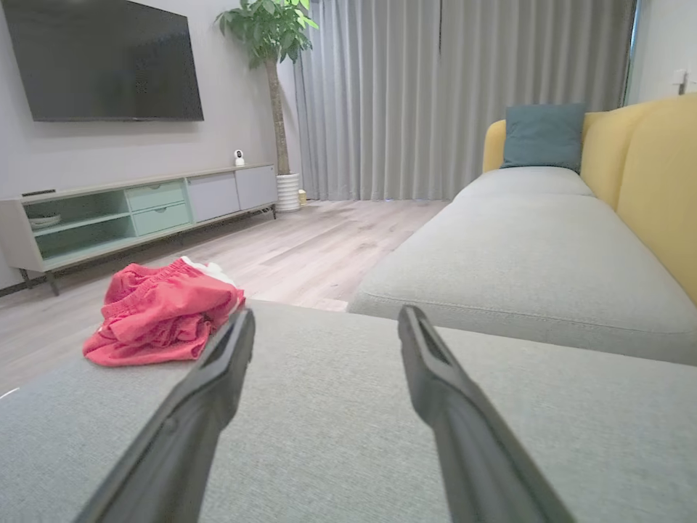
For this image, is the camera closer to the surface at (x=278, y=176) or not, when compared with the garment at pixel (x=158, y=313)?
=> no
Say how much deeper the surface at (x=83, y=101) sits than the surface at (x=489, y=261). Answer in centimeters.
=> 134 cm
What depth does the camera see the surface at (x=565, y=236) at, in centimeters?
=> 83 cm
